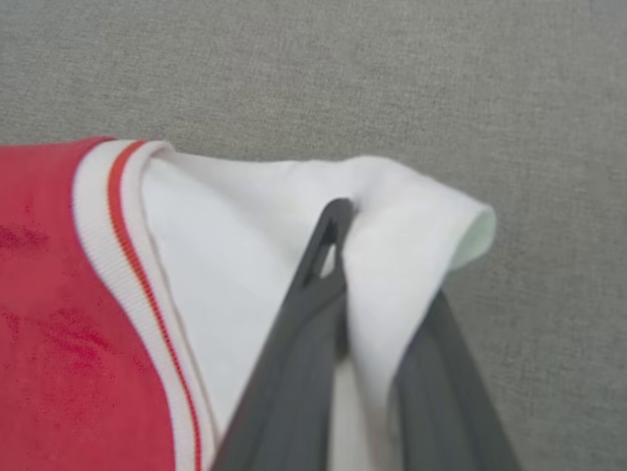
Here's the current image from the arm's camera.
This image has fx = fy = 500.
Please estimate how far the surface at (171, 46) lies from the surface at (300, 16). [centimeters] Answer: 7.2 centimeters
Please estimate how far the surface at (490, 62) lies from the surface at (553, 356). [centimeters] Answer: 14.1 centimeters
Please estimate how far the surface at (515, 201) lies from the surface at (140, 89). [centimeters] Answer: 19.7 centimeters
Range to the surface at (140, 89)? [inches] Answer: 10.3 inches
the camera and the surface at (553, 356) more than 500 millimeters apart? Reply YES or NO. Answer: NO
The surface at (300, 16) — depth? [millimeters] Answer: 262 millimeters
